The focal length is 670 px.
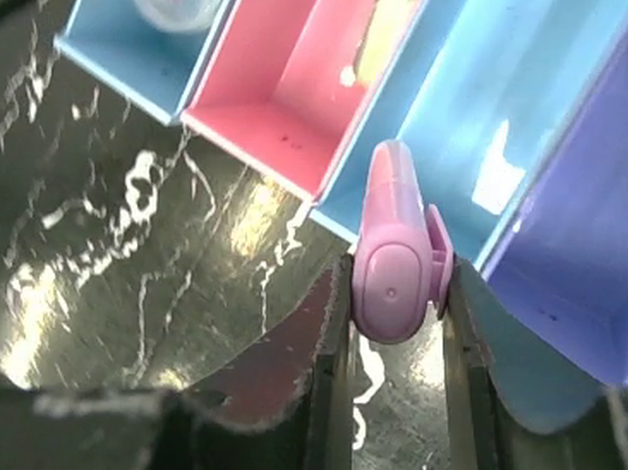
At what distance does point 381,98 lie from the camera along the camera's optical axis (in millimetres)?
279

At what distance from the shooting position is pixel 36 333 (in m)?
0.48

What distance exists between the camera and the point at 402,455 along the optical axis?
391 millimetres

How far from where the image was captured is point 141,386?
45.6cm

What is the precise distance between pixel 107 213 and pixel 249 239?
9.8 cm

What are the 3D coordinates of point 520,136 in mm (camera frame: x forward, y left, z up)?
(318, -101, 48)

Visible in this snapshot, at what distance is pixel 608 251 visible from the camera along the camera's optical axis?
314 mm

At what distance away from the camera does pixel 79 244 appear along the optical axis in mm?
450

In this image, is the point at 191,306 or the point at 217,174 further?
the point at 191,306

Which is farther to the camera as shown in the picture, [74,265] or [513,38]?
[74,265]

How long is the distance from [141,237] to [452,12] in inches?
9.28

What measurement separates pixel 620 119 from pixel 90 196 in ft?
1.03

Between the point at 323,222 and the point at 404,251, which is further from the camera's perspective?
the point at 323,222

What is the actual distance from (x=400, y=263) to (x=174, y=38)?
29.9cm

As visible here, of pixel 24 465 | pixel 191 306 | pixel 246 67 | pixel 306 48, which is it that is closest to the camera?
pixel 24 465

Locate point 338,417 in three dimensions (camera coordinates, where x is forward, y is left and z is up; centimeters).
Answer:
(9.0, -0.3, -2.4)

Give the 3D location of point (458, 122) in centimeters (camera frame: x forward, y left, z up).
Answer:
(32.8, -7.2, 5.6)

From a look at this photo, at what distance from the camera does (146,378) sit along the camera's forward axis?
0.45 m

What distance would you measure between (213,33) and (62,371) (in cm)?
28.4

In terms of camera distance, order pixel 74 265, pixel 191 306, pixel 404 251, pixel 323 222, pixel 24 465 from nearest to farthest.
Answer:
1. pixel 24 465
2. pixel 404 251
3. pixel 323 222
4. pixel 191 306
5. pixel 74 265

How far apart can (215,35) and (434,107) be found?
11.2 centimetres

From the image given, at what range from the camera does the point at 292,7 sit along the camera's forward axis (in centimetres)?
33.0

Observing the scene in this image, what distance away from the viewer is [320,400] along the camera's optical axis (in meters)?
0.08
